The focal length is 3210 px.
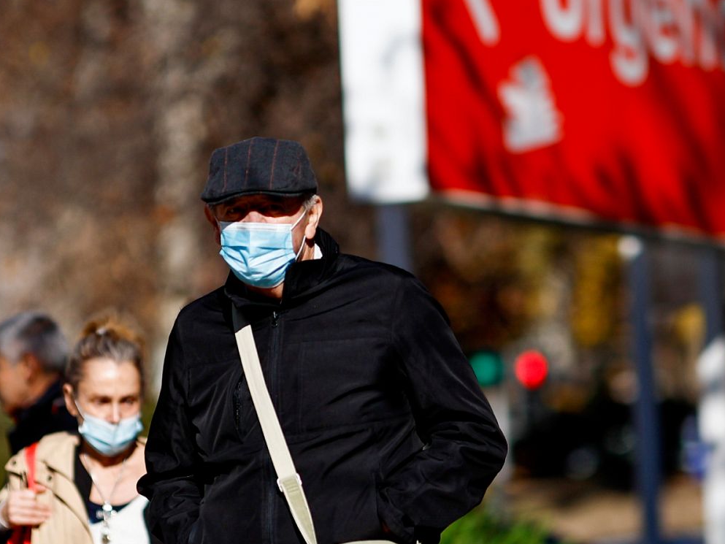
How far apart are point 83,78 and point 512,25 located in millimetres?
17044

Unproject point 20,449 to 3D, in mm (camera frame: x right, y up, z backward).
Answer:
(-1015, -526, -9499)

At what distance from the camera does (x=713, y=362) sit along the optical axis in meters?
24.1

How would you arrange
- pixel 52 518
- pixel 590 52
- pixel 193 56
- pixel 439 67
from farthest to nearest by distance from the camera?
pixel 193 56, pixel 590 52, pixel 439 67, pixel 52 518

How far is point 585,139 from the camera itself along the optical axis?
17892 mm

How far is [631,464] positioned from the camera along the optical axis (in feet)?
208

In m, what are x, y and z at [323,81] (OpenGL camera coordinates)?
(-0.39, 1.90, -32.03)

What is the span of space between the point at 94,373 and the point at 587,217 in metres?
9.57

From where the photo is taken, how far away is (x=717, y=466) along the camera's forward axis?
23931mm

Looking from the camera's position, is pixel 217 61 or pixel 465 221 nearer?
pixel 217 61

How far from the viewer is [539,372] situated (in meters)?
53.4

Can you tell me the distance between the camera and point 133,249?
36.0 metres

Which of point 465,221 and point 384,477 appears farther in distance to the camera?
point 465,221

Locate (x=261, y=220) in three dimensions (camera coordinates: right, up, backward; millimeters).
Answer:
(-216, 110, -6870)

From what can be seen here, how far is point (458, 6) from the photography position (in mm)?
15607

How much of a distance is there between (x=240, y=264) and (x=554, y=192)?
1048 centimetres

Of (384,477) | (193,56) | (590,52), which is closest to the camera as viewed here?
(384,477)

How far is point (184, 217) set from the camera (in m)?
31.3

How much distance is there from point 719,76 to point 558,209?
412 centimetres

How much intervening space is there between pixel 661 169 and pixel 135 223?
16.8 meters

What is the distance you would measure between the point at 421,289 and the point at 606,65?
38.0 feet

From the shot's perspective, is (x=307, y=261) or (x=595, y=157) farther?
(x=595, y=157)

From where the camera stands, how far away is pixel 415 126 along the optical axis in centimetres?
1483
